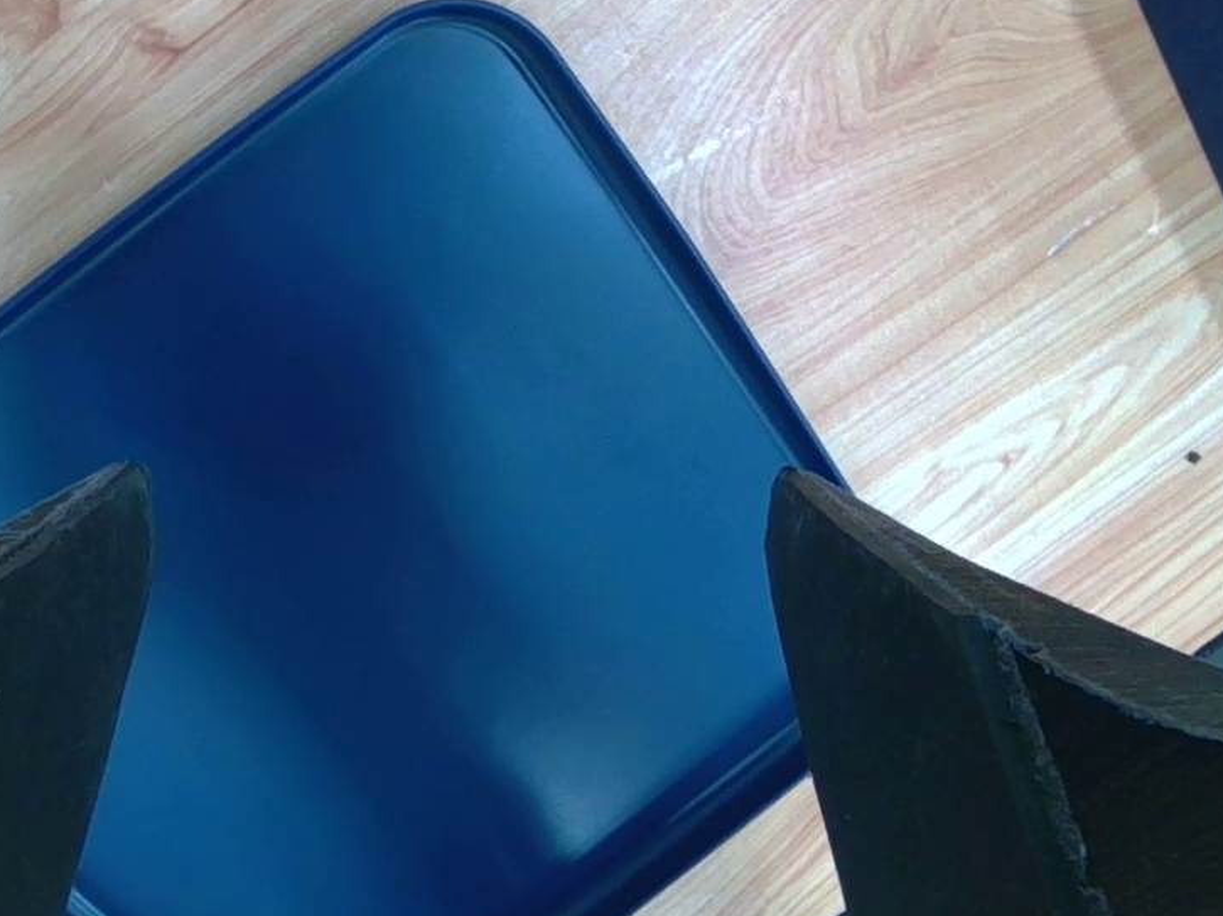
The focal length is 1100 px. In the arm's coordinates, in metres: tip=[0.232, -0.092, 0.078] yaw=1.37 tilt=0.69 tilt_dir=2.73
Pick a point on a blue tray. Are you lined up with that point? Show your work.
Blue tray: at (392, 329)
Where the gripper would land, going straight down: (398, 388)
Gap right in the image ≈ -0.001 m
Gap up in the image ≈ 0.012 m
Image right, in the arm's axes = (cos(yaw), sin(yaw)) = (cos(1.37), sin(1.37)) = (0.199, 0.980)
Image up, in the arm's axes = (-sin(yaw), cos(yaw)) = (-0.980, 0.199)
Move = gap right × image right + gap up × image up = -0.001 × (0.199, 0.980) + 0.012 × (-0.980, 0.199) = (-0.012, 0.001) m
Target = tip + move = (0.232, -0.092) + (-0.012, 0.001) = (0.220, -0.091) m
Length of the move = √((-0.012)² + 0.001²) = 0.012 m
Lined up (within 0.02 m)? 0.012 < 0.02, so yes
